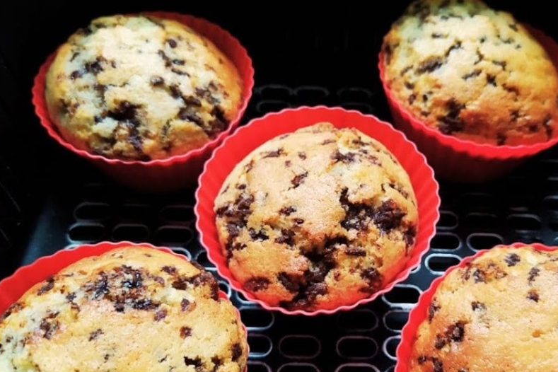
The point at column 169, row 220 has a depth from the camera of 11.1 inches.
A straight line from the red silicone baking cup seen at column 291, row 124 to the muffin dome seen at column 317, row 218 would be 1.9 inches long.
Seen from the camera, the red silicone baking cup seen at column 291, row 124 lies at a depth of 11.0 inches.
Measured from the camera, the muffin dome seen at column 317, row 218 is 9.6 inches away.
